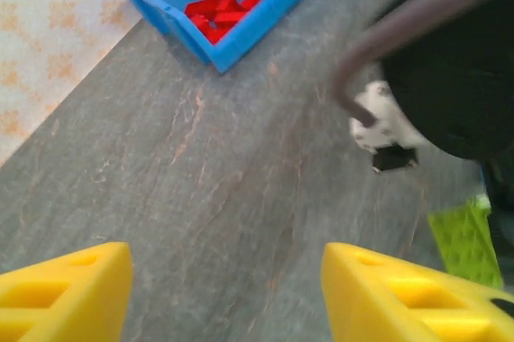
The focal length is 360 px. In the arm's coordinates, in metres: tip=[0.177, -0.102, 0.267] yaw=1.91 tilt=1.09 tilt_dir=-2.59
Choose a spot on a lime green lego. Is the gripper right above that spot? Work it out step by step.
Lime green lego: pixel (461, 229)
Where the gripper would land: (349, 330)
Gap right in the image ~ 0.104 m
Gap up in the image ~ 0.068 m
Image right, in the arm's axes = (cos(yaw), sin(yaw)) = (cos(1.91), sin(1.91)) = (-0.333, 0.943)
Image up, in the arm's axes = (-sin(yaw), cos(yaw)) = (-0.943, -0.333)
Move = gap right * image right + gap up * image up = 0.104 * (-0.333, 0.943) + 0.068 * (-0.943, -0.333) = (-0.099, 0.075) m
Target = tip + move = (0.177, -0.102) + (-0.099, 0.075) = (0.078, -0.027) m
Length of the move = sqrt((-0.099)**2 + 0.075**2) = 0.124 m
Lined up (within 0.02 m)? 0.124 >= 0.02, so no
